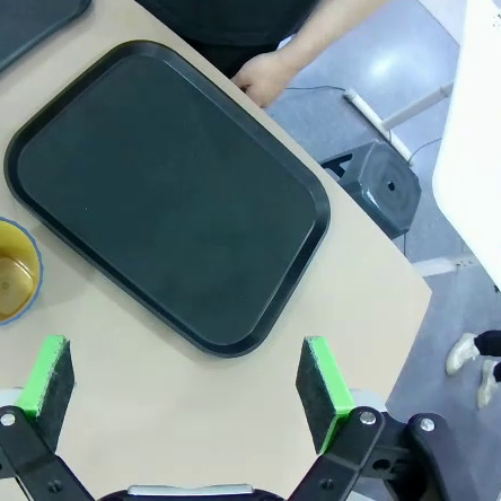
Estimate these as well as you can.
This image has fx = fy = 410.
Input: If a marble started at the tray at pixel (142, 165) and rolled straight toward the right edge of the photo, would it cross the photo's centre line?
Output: yes
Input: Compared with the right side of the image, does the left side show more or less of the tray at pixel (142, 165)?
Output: more
